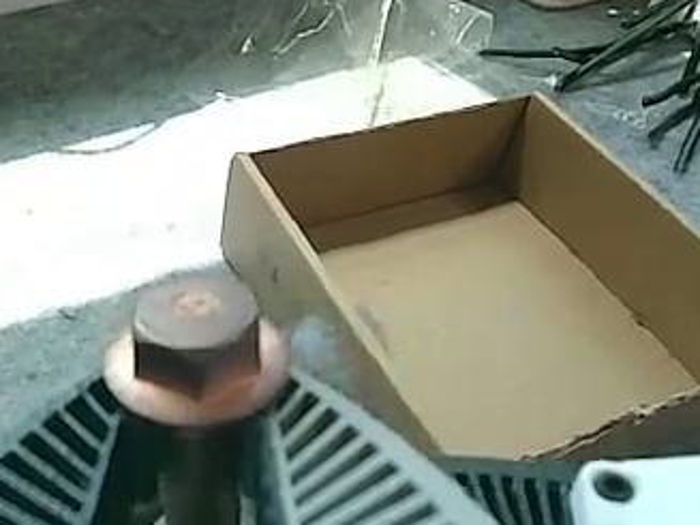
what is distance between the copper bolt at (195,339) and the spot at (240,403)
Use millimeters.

Looks like 9 millimeters.

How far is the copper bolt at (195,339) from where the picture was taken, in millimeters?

Maybe 108 millimeters.

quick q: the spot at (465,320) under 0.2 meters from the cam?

no

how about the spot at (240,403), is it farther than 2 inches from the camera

yes

